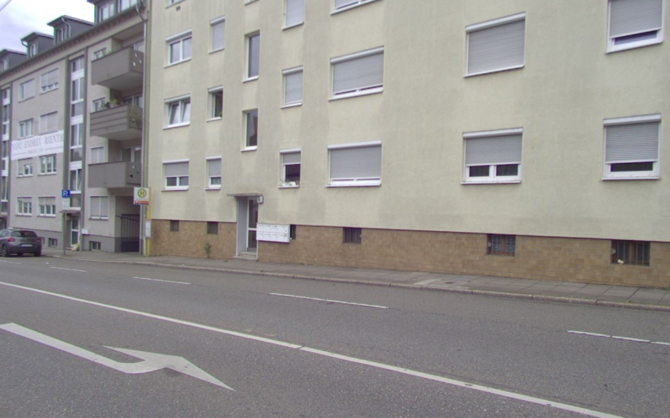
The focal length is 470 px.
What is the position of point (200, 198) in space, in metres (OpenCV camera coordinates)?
(-5.93, -0.45, 20.72)

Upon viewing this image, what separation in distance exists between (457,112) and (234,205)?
9903 mm

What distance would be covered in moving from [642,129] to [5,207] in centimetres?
4260

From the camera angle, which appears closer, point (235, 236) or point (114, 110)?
point (235, 236)

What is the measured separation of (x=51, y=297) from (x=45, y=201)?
1040 inches

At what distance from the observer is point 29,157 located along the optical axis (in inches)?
1323

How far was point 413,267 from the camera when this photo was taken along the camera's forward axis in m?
14.1

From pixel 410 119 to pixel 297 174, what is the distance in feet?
19.3

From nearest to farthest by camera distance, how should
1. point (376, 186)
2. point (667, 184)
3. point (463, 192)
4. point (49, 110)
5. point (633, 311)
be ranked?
point (633, 311) → point (667, 184) → point (463, 192) → point (376, 186) → point (49, 110)

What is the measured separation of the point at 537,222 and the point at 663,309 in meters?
3.83

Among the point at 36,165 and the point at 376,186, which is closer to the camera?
the point at 376,186

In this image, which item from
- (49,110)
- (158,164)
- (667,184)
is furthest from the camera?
(49,110)

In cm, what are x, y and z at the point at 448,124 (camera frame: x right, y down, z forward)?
(321, -233, 1349)

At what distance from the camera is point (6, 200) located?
36888 millimetres

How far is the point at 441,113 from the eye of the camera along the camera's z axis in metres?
13.6

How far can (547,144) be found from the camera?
1181cm

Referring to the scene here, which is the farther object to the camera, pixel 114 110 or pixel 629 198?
pixel 114 110

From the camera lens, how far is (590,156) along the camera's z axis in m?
11.2

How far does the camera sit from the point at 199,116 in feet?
68.7

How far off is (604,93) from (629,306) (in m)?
5.01

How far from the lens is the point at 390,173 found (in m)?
14.7

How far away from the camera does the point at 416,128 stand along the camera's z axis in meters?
14.1

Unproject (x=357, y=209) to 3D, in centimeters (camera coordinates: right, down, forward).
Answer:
(72, 1, 1541)
